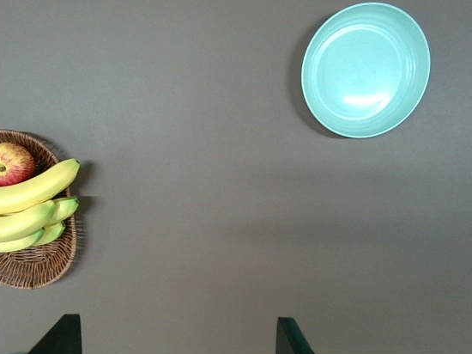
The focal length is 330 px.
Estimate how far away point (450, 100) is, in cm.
54.3
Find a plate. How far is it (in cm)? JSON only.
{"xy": [366, 64], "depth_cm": 53.0}
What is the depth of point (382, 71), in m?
0.531
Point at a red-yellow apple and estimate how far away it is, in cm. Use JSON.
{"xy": [7, 163], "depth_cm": 50.9}
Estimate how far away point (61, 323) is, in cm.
13.9
